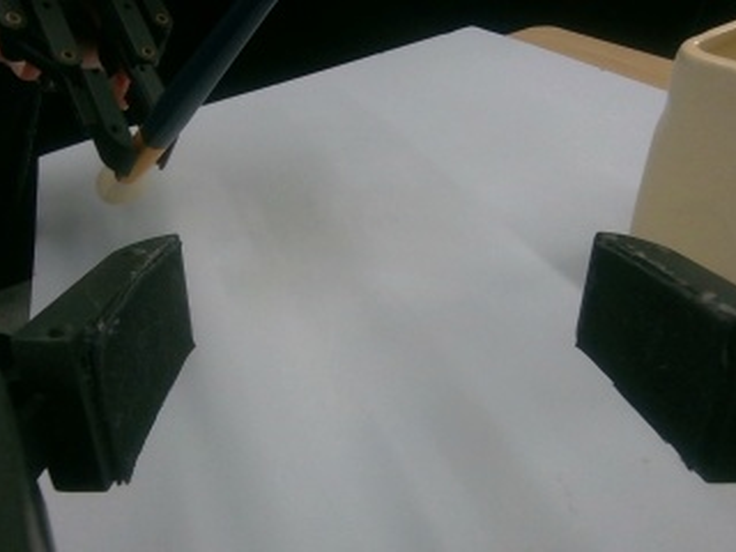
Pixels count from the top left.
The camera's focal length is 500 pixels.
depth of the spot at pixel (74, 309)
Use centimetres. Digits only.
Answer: 7.0
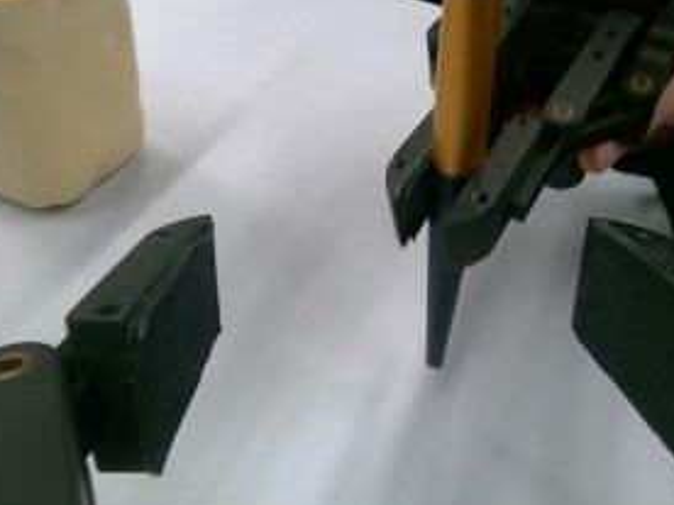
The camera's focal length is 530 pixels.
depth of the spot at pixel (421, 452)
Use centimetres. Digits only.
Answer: 21.5
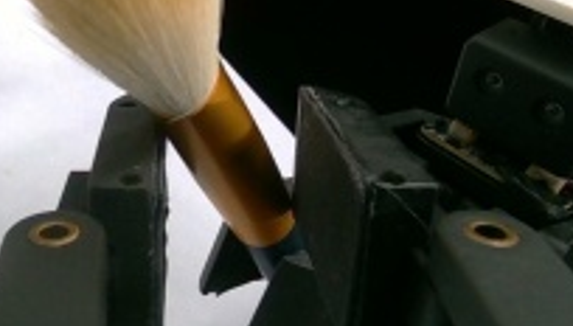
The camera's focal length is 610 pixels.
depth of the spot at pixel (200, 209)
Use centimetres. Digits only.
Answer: 37.1
